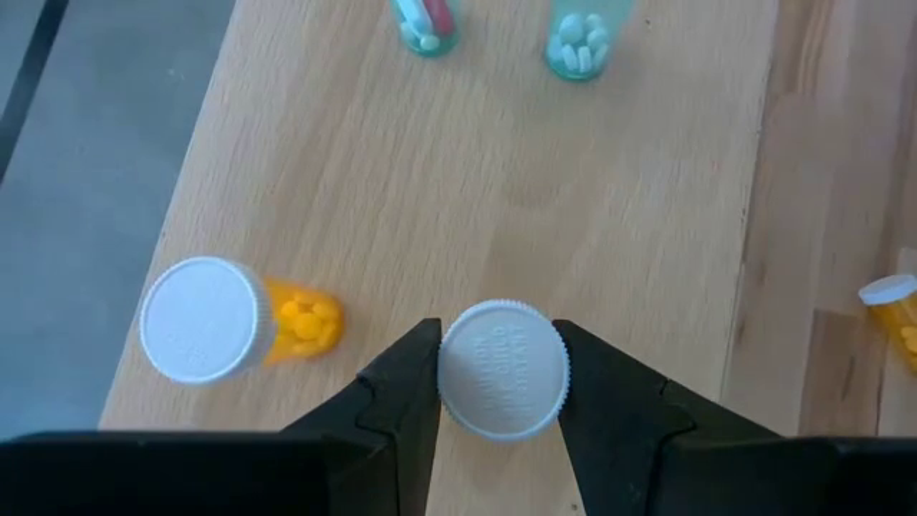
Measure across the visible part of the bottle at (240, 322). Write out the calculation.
Real size: about 2.3 cm
Opposite edges: (224, 260), (251, 365)
Apparent size = sqrt((251 - 224)^2 + (365 - 260)^2) = 108 px
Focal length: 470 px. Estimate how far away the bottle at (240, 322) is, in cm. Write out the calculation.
Depth = focal length * real size / apparent size = 470 * 2.3 / 108 = 10.0 cm
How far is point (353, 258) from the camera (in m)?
0.15
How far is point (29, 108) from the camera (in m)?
1.22
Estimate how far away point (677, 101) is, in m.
0.15
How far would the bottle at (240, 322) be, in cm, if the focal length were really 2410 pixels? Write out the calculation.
Depth = focal length * real size / apparent size = 2410 * 2.3 / 108 = 51.3 cm
